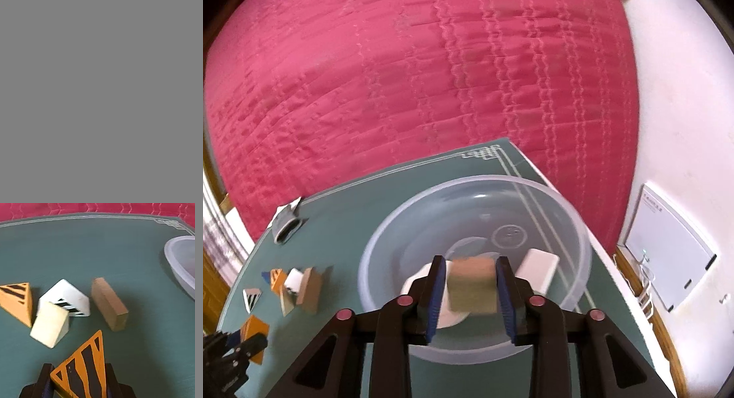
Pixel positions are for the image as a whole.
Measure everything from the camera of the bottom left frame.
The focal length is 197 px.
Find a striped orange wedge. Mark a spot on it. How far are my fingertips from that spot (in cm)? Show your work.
Where the fingertips would meet: at (78, 368), depth ~ 13.1 cm
Striped orange wedge: at (86, 388), depth ~ 9.3 cm
Forward = object depth - fingertip depth = 9.3 - 13.1 = -3.8 cm
Right of the fingertips ~ 0.4 cm
Down from the fingertips ~ 0.1 cm
Straight-line distance = sqrt(forward**2 + right**2 + down**2) = sqrt((-3.8)**2 + 0.4**2 + 0.1**2) = 3.8 cm
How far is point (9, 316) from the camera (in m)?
0.212
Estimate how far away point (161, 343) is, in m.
0.186
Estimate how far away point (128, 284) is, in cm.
25.0
